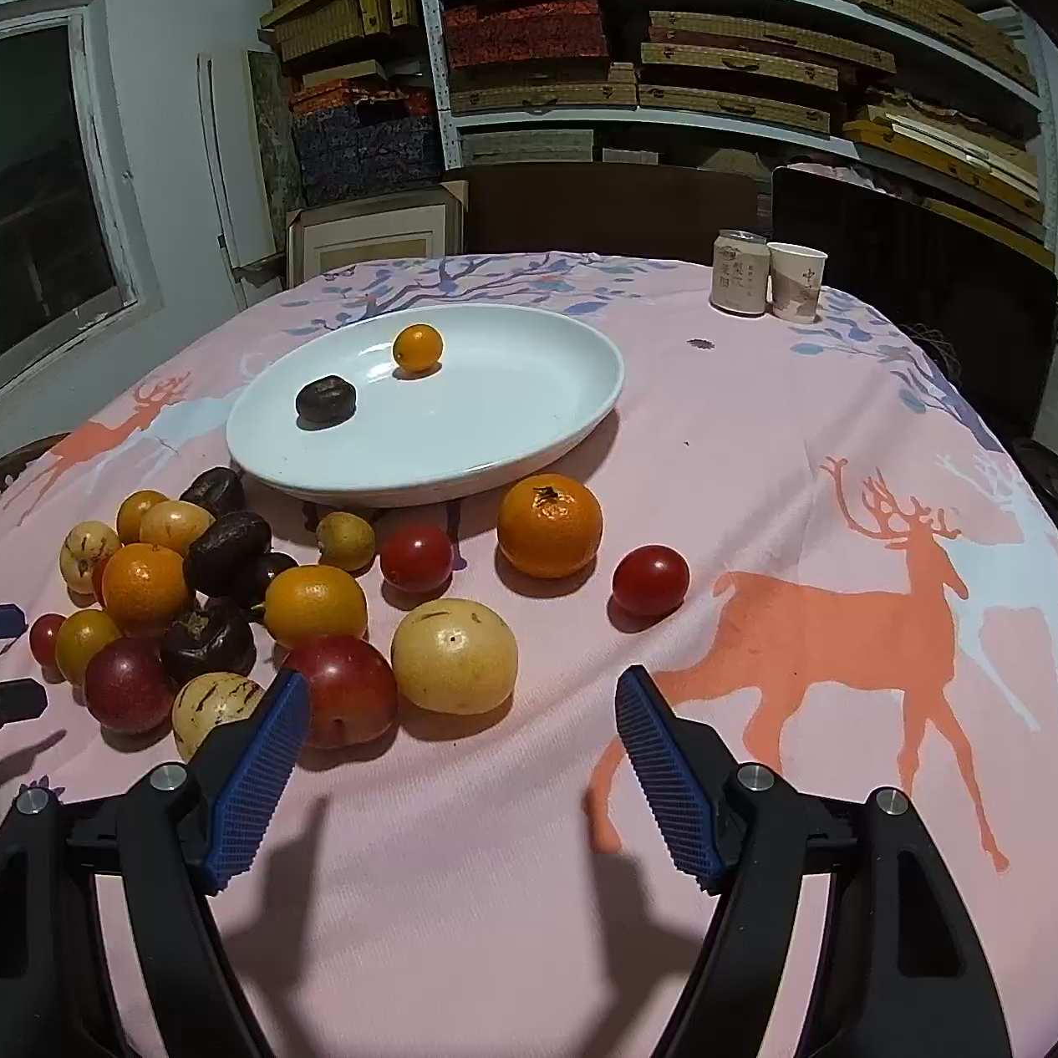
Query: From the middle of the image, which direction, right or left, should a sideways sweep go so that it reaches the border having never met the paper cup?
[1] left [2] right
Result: [1] left
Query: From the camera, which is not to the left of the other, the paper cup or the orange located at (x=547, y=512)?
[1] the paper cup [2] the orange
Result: [1] the paper cup
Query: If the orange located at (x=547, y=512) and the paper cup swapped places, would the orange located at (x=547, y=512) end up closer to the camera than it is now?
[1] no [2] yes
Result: [1] no
